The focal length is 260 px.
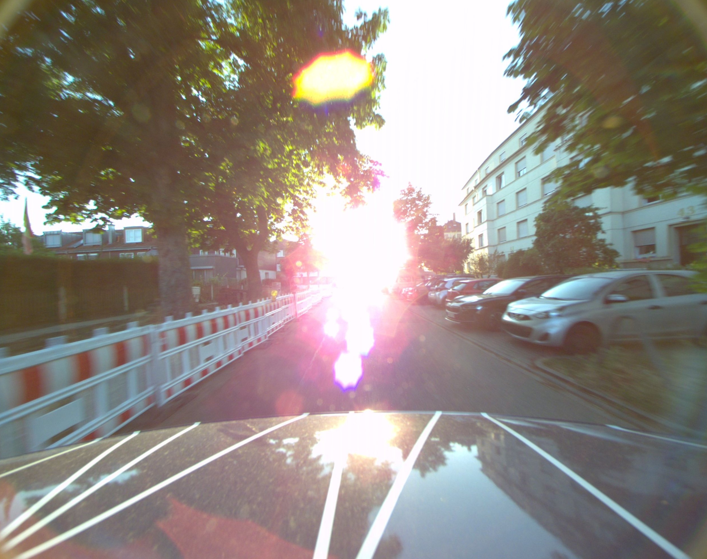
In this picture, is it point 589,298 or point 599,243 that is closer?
point 589,298

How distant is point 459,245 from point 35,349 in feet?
105

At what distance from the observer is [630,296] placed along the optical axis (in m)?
4.93

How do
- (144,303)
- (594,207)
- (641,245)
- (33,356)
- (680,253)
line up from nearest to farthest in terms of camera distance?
(33,356), (144,303), (680,253), (641,245), (594,207)

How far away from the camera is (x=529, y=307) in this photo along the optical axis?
5868mm

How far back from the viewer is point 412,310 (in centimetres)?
1360

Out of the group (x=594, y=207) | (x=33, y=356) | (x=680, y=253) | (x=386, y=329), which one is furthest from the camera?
(x=594, y=207)

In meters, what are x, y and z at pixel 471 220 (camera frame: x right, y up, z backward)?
(17.34, 8.66, -38.14)

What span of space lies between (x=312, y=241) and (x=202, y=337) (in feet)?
76.4

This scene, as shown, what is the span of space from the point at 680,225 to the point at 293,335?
65.2 feet

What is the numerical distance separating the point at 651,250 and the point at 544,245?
23.5 feet

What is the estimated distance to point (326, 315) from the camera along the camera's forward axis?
1265 centimetres

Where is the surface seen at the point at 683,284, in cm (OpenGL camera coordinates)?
(618, -10, -486)

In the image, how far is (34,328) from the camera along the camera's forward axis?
771 centimetres

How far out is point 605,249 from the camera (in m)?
14.2

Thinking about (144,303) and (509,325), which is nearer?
(509,325)

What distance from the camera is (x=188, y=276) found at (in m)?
7.01

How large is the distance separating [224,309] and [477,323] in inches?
397

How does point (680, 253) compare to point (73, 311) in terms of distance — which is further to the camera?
point (680, 253)

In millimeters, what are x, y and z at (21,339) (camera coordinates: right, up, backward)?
(-8875, -1595, -6793)

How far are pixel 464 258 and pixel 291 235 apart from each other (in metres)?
24.7

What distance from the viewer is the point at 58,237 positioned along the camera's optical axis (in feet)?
104

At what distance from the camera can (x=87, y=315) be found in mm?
9297
